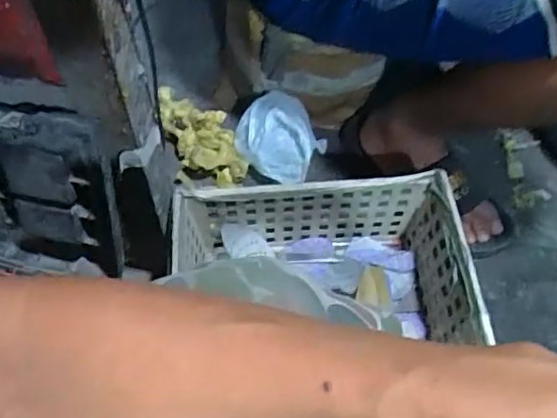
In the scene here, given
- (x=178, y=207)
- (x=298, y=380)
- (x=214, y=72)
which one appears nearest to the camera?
(x=298, y=380)

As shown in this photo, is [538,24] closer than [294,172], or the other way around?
[538,24]

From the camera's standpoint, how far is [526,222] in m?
0.777

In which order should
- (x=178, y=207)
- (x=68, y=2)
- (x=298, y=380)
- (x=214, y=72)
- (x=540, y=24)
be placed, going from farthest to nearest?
(x=214, y=72)
(x=178, y=207)
(x=540, y=24)
(x=68, y=2)
(x=298, y=380)

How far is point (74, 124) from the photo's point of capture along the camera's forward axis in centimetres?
47.4

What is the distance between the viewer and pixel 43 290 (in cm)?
23.7

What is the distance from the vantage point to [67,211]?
20.99 inches

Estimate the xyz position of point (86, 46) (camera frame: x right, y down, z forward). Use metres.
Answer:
(-0.147, -0.124, 0.407)

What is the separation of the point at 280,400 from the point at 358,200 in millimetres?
496

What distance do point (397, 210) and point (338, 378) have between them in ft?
1.723

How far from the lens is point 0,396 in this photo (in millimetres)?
210

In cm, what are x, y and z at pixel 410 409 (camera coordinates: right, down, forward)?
(4.7, 7.1, 19.4)

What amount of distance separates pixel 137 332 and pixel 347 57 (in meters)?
0.627

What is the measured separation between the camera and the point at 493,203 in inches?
29.64

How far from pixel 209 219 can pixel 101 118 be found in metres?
0.252

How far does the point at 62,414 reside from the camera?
216 mm

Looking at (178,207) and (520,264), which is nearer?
(178,207)

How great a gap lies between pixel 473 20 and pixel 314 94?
33.7 centimetres

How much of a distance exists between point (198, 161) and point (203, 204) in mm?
210

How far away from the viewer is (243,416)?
207 millimetres

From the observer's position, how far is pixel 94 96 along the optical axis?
1.516 feet

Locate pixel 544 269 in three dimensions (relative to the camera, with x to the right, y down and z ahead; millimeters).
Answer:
(360, 82, 750)

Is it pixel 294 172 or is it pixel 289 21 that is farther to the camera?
pixel 294 172
